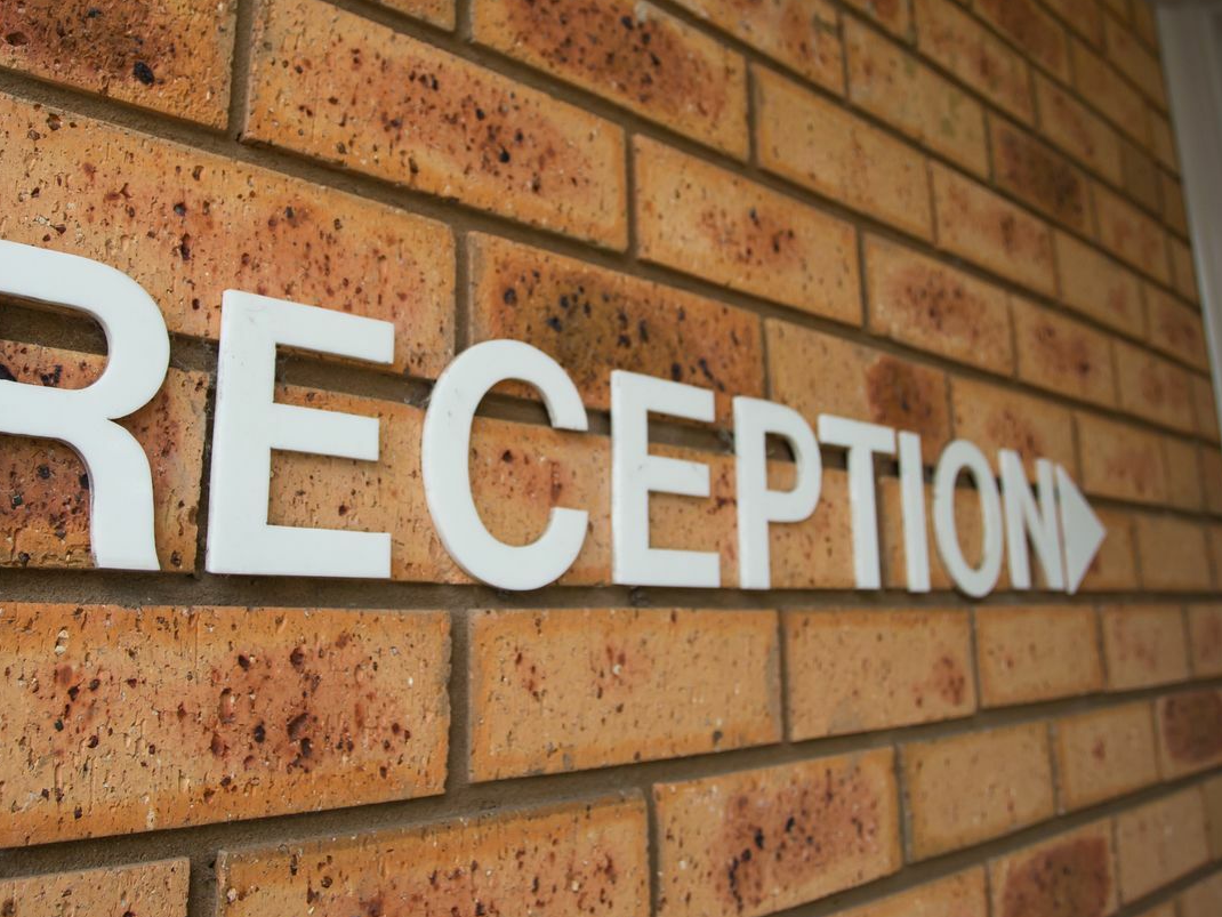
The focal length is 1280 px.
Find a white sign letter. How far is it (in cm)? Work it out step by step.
Location: (23, 405)
Endpoints: (14, 246), (101, 565)
Apparent span = √((101 − 14)² + (565 − 246)²) = 331 px
Real span ≈ 10.4 cm
Depth = focal length × real span / apparent span = 1280 × 10.4 / 331 = 40.2 cm
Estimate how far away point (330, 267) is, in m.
0.491
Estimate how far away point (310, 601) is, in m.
0.465
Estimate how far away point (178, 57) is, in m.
0.466
